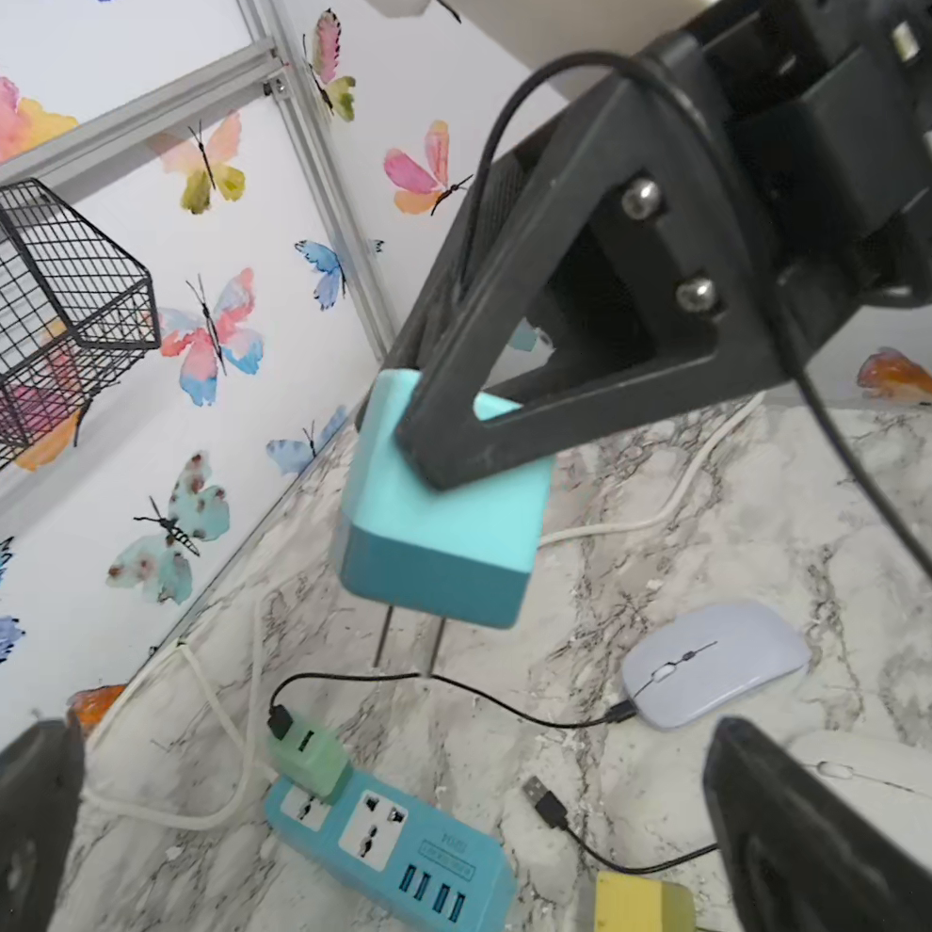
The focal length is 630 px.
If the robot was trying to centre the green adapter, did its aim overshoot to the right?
Yes.

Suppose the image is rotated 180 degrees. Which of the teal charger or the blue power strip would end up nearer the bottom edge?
The teal charger.

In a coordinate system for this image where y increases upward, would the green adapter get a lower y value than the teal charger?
Yes.

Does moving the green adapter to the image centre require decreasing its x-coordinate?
No.

